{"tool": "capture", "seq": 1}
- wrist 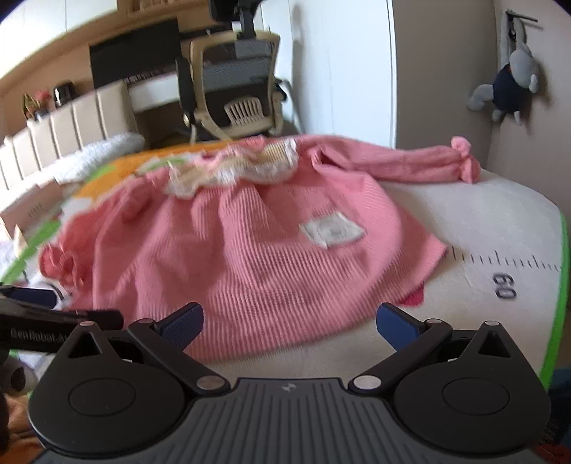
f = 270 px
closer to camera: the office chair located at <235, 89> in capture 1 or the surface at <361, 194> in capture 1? The surface at <361, 194> in capture 1
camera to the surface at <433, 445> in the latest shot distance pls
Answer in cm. About 3 centimetres
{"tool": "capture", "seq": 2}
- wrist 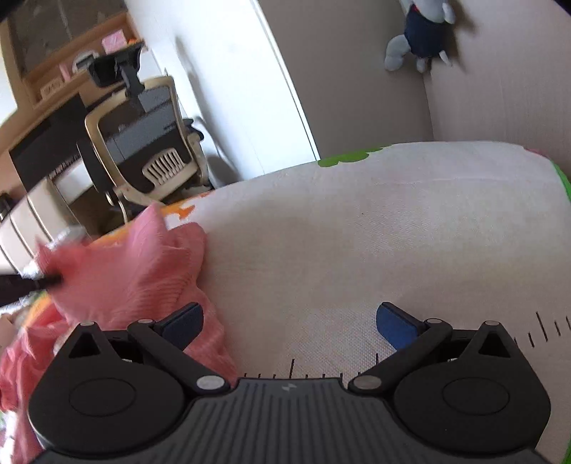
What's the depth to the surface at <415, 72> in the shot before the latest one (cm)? About 58 centimetres
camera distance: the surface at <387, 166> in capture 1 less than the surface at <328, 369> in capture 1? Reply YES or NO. NO
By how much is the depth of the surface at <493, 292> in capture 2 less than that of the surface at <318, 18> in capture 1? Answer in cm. 66 centimetres
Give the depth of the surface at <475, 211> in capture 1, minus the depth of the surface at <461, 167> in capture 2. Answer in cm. 6 centimetres
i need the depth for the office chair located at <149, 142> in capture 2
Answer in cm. About 99 centimetres
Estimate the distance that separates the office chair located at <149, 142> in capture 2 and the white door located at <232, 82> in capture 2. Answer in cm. About 50 centimetres
